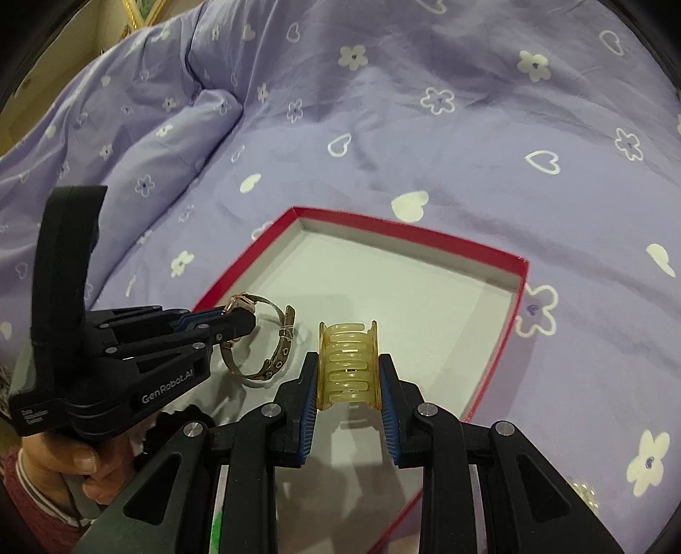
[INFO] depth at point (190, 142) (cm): 42.4
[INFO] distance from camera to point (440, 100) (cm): 23.7
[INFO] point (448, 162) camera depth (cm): 22.1
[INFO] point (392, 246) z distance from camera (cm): 19.7
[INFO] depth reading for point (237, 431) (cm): 6.4
